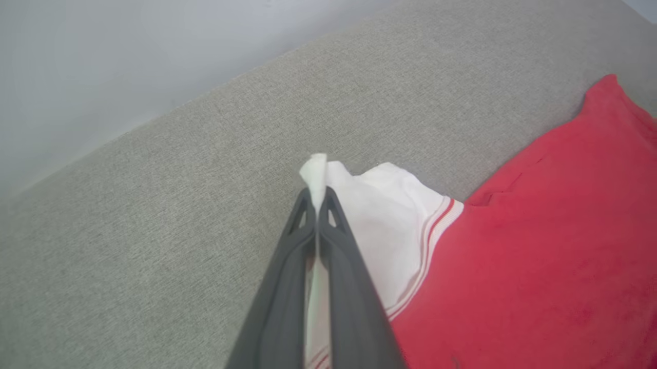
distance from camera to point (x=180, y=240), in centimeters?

19.0 cm

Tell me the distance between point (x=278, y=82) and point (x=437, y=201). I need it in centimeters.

19.2 cm

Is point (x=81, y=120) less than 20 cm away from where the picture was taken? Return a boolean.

false

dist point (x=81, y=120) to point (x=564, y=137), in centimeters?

59.3 cm

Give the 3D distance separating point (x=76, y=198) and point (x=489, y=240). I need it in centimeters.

34.7 cm

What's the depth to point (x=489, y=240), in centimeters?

20.0 cm

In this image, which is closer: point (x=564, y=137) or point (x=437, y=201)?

point (x=437, y=201)

